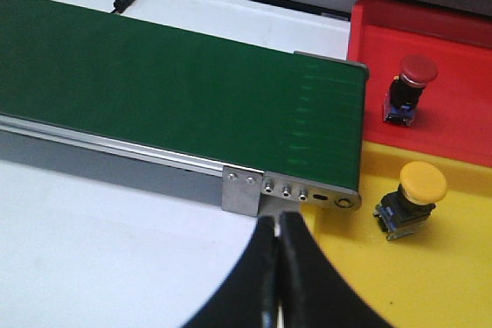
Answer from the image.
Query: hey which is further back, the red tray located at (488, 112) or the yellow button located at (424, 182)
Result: red tray
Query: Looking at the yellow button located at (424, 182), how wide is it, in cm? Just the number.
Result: 3.6
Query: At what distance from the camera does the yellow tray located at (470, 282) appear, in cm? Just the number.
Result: 37.0
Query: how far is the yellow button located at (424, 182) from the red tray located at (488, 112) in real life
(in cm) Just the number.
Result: 22.0
